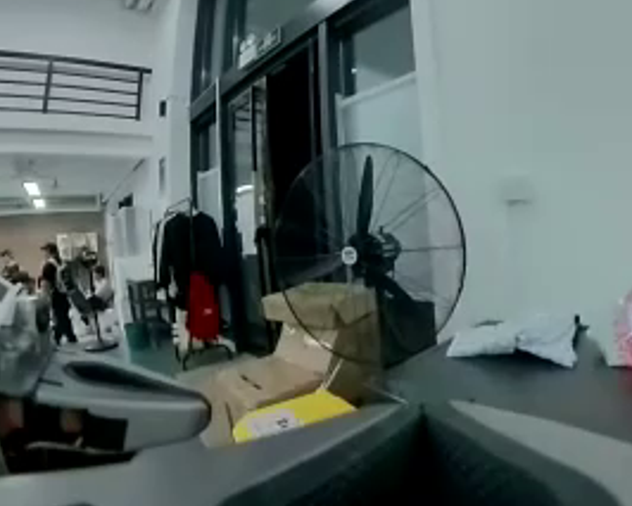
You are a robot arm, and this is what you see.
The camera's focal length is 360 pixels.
Please report the distance between the lens and the spot at pixel (352, 364). Answer: 1.76 m
I want to know how far the spot at pixel (162, 17) is from the camera. Answer: 4.72 m
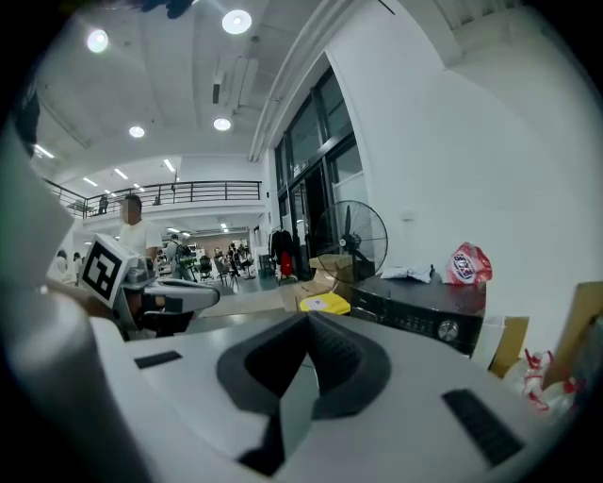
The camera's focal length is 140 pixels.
Please report the distance between the lens and the spot at pixel (230, 128). Answer: 3.80 m
I want to know how far the spot at pixel (292, 274) is from the camera. Answer: 3.83 m
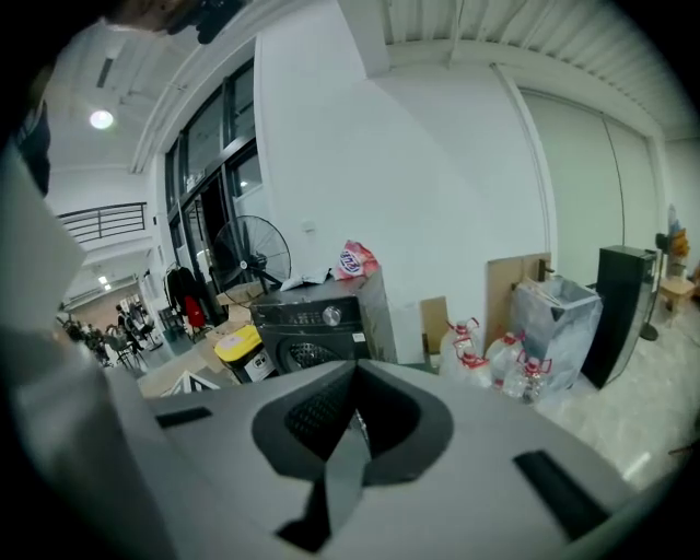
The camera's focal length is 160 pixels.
Please report the distance between the lens and the spot at pixel (243, 279). Answer: 2.01 m
I want to know how far the spot at pixel (287, 338) is from the camera. Answer: 0.69 m
